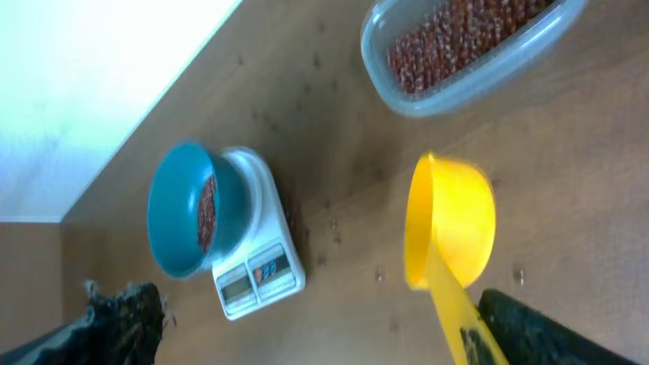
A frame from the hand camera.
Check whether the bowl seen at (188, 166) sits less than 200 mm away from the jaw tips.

no

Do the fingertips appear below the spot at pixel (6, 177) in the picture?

yes

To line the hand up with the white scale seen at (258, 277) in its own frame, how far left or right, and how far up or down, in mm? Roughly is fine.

85 mm left, 222 mm down

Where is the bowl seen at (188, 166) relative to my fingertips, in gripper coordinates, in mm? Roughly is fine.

193 mm left, 104 mm down, 363 mm forward

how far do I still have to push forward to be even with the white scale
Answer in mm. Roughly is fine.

268 mm

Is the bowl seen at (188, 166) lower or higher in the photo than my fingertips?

higher

